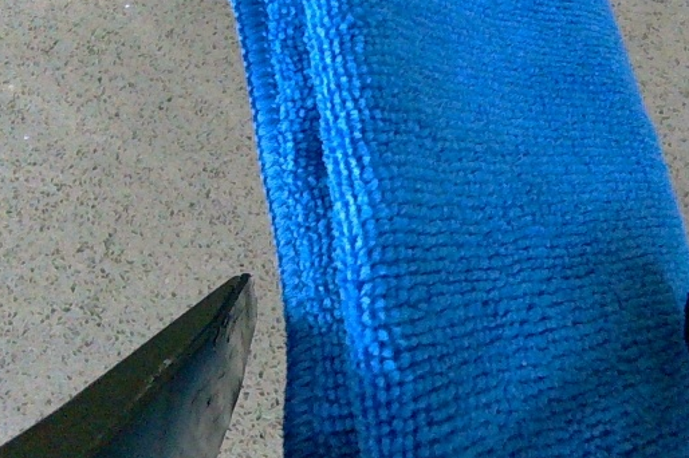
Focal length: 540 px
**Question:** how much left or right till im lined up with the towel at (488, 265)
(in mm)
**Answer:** right by 3 mm

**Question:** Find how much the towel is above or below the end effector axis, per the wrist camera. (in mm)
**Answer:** up by 14 mm

